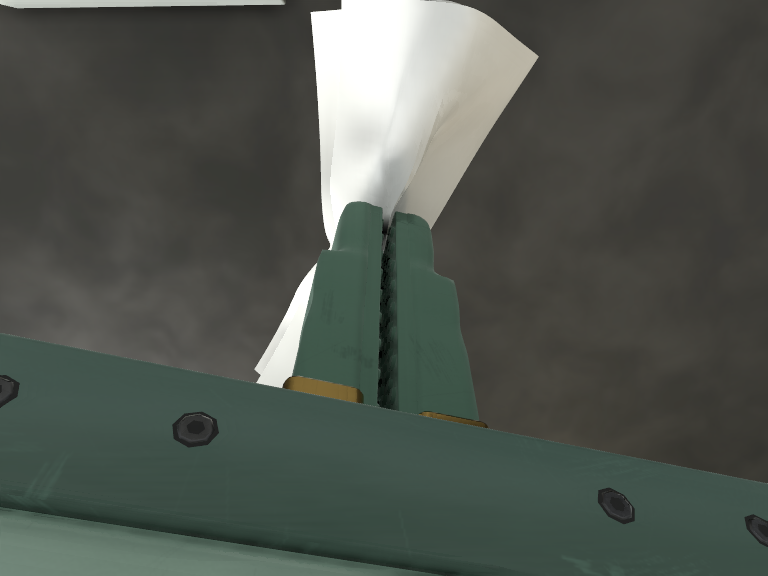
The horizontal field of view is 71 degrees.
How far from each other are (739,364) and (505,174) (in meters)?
0.157

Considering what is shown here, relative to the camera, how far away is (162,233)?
0.742 ft

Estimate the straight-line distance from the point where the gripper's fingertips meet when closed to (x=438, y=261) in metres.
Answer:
0.089

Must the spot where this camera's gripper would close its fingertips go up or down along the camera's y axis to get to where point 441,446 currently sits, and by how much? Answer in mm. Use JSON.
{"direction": "down", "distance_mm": 33}

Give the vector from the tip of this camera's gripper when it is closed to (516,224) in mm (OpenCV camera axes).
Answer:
(59, -14, 81)

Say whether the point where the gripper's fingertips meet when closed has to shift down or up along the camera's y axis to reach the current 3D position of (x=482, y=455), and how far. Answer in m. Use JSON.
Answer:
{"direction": "down", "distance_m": 0.035}

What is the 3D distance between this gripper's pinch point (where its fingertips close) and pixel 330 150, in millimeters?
32

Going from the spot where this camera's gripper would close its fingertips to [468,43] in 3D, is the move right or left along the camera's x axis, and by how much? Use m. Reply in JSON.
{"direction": "right", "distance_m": 0.021}

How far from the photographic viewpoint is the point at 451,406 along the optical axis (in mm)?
89

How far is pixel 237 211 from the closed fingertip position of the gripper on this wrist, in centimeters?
9.6

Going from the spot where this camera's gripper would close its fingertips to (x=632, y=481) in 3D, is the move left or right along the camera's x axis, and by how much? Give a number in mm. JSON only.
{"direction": "right", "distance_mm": 33}

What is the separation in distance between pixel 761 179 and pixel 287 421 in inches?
9.96

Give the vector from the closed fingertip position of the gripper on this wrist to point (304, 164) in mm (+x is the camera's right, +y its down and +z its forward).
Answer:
(-32, -37, 67)

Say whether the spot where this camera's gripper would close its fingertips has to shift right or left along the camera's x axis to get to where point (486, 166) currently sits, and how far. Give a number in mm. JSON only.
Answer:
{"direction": "right", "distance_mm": 44}

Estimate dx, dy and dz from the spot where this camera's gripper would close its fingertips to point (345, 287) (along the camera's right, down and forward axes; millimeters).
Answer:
(-7, 14, -43)

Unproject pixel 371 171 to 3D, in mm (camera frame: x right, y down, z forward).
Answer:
(-4, -33, 150)

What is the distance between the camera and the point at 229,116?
0.211 m

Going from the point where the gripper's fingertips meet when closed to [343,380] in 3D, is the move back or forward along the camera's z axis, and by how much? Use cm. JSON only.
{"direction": "back", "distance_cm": 6.5}

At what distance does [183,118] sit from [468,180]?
118 millimetres

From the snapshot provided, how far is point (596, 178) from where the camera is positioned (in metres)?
0.228
